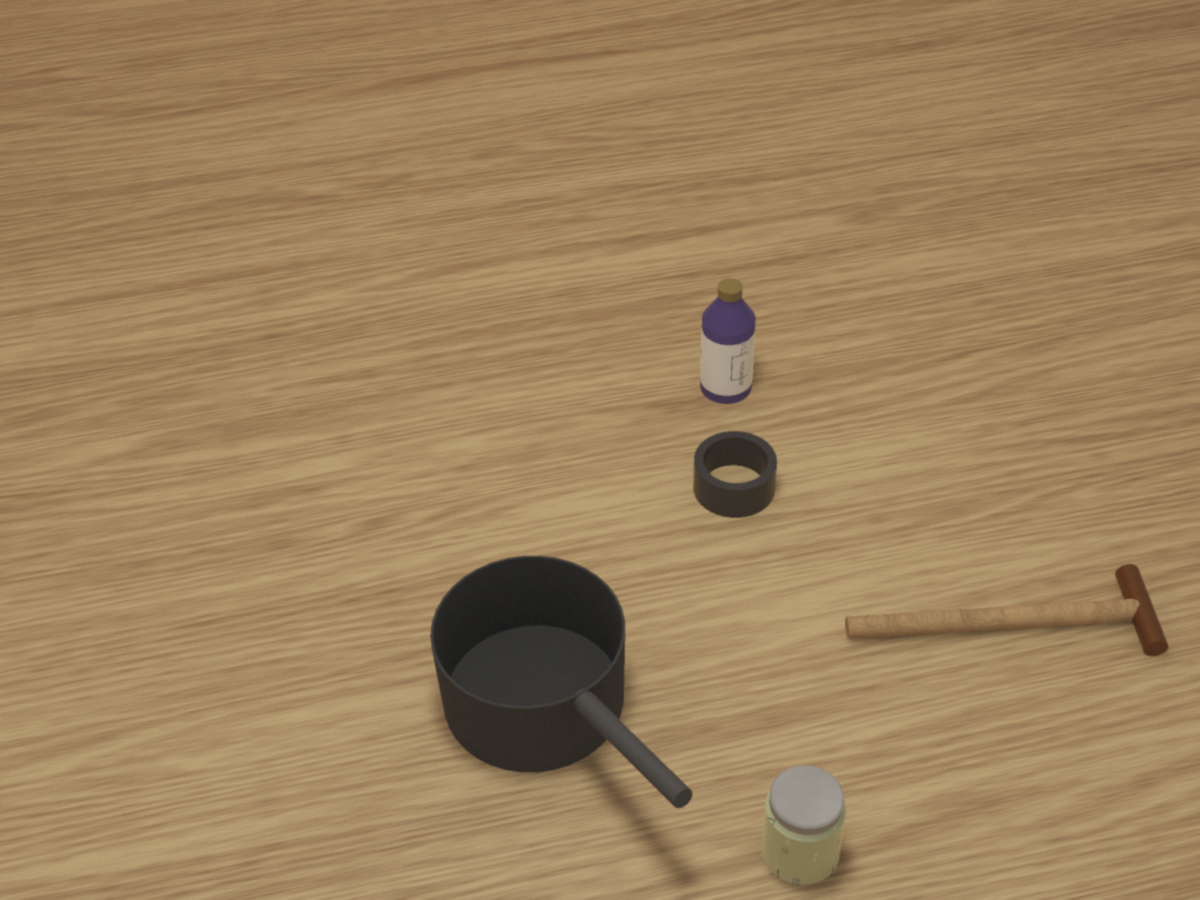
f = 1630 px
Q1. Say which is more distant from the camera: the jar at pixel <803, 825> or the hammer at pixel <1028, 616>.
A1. Looks like the hammer.

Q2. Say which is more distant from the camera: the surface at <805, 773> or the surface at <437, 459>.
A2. Looks like the surface at <437, 459>.

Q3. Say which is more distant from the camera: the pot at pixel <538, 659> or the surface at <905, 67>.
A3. Looks like the surface at <905, 67>.

